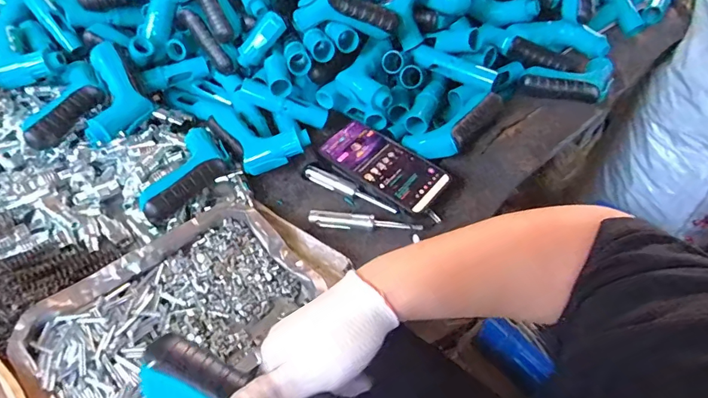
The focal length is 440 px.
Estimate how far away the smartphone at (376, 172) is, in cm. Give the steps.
Opposite edges: (329, 138), (435, 199)
Actual size parallel to the image plane ≈ 15.2 cm
Size in the image = √((435 - 329)² + (199 - 138)²) = 122 px
Depth = focal length · actual size / size in the image = 440 · 15.2 / 122 = 54.8 cm
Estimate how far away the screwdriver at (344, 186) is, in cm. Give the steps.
Opposite edges: (304, 170), (398, 210)
Actual size parallel to the image plane ≈ 12.6 cm
Size in the image = √((398 - 304)² + (210 - 170)²) = 102 px
Depth = focal length · actual size / size in the image = 440 · 12.6 / 102 = 54.4 cm
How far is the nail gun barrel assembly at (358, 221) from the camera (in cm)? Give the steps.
Opposite edges: (307, 217), (423, 228)
Actual size parallel to the image plane ≈ 13.4 cm
Size in the image = √((423 - 307)² + (228 - 217)²) = 117 px
Depth = focal length · actual size / size in the image = 440 · 13.4 / 117 = 50.4 cm
